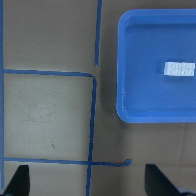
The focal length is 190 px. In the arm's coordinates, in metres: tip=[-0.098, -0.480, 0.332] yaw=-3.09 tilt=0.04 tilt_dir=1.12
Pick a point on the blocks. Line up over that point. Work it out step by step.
Blocks: at (179, 69)
Going straight down, the gripper lands at: (80, 102)
Error right in the picture ≈ 0.238 m
Error up in the picture ≈ 0.084 m
Picture right, in the arm's axes = (cos(yaw), sin(yaw)) = (cos(-3.09), sin(-3.09)) = (-0.999, -0.052)
Picture up, in the arm's axes = (-sin(yaw), cos(yaw)) = (0.052, -0.999)
Move = error right × picture right + error up × picture up = 0.238 × (-0.999, -0.052) + 0.084 × (0.052, -0.999) = (-0.233, -0.096) m
Target = tip + move = (-0.098, -0.480) + (-0.233, -0.096) = (-0.331, -0.576) m
Distance to move = √((-0.233)² + (-0.096)²) = 0.252 m
Lined up before the move (within 0.02 m)? 0.252 ≥ 0.02, so no
